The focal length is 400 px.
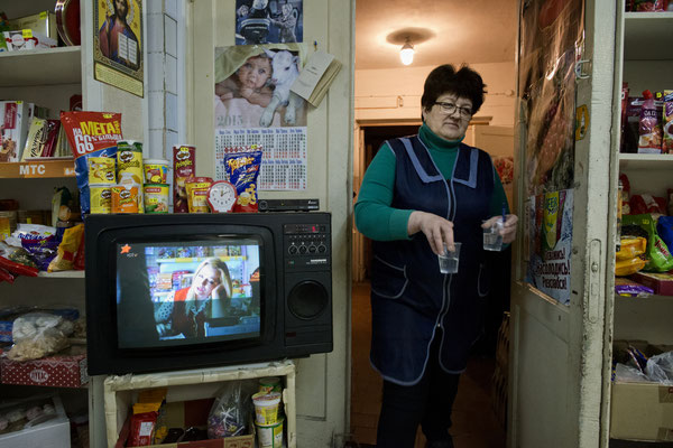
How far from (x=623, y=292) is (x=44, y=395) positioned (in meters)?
2.09

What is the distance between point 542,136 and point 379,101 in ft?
11.9

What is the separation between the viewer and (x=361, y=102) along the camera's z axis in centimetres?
484

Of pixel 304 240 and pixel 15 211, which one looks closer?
pixel 304 240

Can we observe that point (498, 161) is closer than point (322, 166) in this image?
No

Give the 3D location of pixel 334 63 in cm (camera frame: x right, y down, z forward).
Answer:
(-1, -66, 162)

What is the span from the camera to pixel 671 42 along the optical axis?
1308 mm

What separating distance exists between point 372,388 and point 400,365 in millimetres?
1255

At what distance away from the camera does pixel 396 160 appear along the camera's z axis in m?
1.35

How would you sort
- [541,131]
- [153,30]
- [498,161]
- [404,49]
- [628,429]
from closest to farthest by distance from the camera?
1. [628,429]
2. [541,131]
3. [153,30]
4. [498,161]
5. [404,49]

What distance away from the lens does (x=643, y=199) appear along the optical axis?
1466 mm

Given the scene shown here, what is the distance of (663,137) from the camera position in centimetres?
120

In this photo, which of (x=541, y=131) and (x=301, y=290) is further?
(x=541, y=131)

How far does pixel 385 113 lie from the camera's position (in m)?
4.82

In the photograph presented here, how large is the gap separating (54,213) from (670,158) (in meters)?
2.03

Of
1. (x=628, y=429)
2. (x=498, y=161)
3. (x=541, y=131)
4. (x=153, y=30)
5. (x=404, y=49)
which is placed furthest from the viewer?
(x=404, y=49)

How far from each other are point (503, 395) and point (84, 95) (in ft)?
7.09

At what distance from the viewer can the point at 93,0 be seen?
1299 mm

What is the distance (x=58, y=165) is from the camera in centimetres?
133

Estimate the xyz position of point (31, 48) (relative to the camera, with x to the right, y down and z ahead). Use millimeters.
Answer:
(-1051, -606, 1374)

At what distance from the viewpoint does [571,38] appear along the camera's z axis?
1.17 meters

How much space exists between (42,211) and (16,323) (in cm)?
48

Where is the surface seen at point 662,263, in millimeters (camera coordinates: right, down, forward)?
(1028, 126, 1257)
